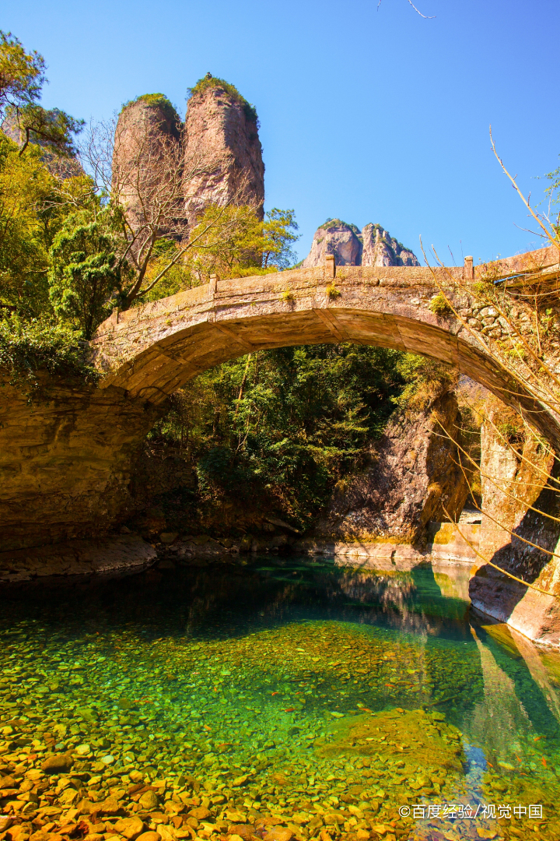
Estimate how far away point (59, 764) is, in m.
3.71
